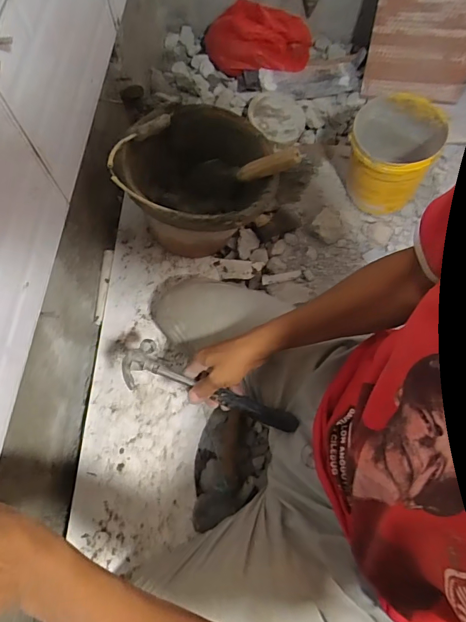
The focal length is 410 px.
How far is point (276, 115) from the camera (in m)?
1.071
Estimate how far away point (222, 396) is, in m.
0.596
